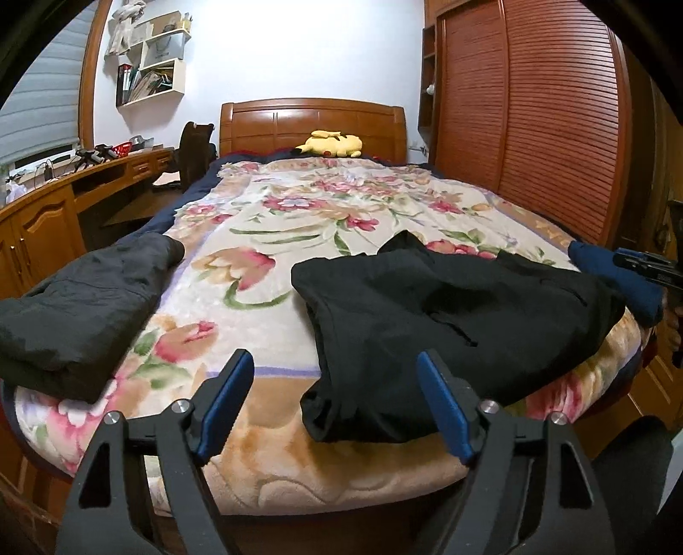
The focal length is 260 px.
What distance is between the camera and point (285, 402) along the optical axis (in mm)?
200

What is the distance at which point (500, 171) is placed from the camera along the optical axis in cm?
105.0

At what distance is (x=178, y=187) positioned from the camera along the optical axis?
1.273 m

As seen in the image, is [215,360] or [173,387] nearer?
[173,387]

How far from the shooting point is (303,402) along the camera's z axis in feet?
0.580

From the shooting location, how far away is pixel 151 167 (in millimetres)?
1291

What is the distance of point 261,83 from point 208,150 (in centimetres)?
73.8

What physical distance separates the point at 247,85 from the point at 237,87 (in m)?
0.083

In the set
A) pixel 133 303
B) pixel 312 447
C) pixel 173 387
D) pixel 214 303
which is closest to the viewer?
pixel 312 447

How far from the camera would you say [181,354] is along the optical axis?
9.46 inches

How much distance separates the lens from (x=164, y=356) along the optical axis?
0.768 ft

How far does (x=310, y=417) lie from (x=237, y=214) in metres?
0.647

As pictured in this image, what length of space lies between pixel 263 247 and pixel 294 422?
0.375 meters

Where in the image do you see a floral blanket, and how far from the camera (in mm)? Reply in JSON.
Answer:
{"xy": [299, 239], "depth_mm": 534}

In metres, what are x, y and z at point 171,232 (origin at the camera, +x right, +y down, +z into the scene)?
(-0.414, -0.140, 0.568)

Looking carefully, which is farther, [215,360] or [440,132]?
[440,132]

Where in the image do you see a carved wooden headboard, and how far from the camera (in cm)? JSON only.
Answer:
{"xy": [312, 124], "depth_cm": 165.4}

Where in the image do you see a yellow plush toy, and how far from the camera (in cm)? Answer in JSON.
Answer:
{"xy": [333, 144], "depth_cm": 158.3}

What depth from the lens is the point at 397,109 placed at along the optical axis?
5.651 ft

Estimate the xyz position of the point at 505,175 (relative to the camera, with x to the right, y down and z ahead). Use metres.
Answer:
(0.851, -0.554, 1.022)
